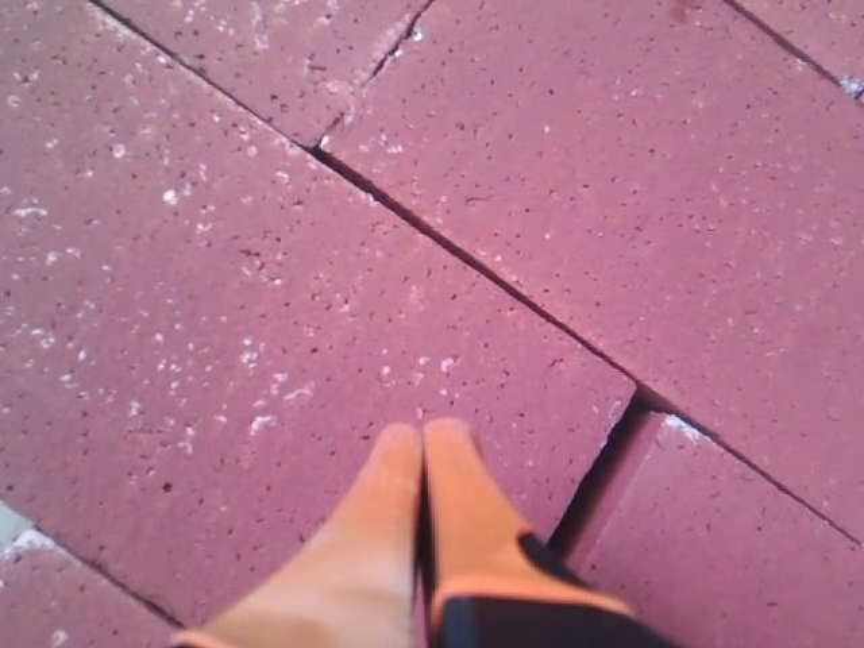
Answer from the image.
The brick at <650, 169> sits 202 millimeters from the camera.
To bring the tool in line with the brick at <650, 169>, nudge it right.
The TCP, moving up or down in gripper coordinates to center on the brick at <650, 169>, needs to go 37 millimeters up.
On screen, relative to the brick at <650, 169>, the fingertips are lower.
